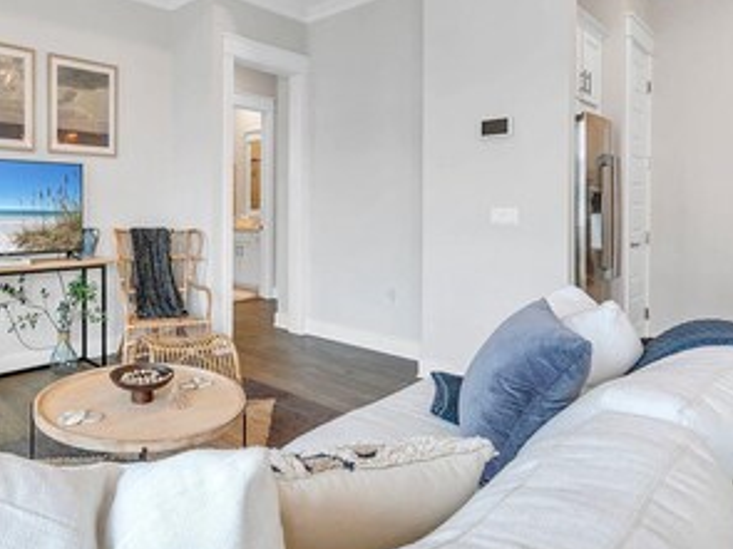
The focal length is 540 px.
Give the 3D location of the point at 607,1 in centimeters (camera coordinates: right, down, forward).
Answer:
(148, -187, 418)

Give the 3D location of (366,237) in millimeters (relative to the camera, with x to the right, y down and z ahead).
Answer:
(-90, -309, 4465)

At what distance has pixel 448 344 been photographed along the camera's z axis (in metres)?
3.65

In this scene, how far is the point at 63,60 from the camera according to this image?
3.13 meters

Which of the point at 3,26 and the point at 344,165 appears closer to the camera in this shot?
the point at 3,26

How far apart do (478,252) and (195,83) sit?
7.47 ft

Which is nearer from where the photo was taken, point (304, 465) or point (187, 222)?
point (304, 465)

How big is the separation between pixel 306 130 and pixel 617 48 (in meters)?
2.17

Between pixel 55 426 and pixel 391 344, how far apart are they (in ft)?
9.91

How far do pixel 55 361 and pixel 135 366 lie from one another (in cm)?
170

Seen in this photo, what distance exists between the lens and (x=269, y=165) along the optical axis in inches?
222

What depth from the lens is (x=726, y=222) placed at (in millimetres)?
4909

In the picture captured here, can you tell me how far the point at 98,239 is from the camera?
345cm

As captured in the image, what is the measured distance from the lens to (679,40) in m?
4.88

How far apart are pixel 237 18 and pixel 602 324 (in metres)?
3.34

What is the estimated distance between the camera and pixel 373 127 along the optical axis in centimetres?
434

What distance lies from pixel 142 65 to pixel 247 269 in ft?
11.2

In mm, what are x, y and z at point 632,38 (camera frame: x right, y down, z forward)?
(1654, -1637, 4300)

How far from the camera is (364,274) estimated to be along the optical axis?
4.50 meters

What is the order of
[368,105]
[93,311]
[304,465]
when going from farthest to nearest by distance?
[368,105] > [93,311] > [304,465]

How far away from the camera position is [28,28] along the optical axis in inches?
115

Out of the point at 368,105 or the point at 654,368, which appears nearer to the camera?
the point at 654,368

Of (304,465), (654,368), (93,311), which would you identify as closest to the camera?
(304,465)
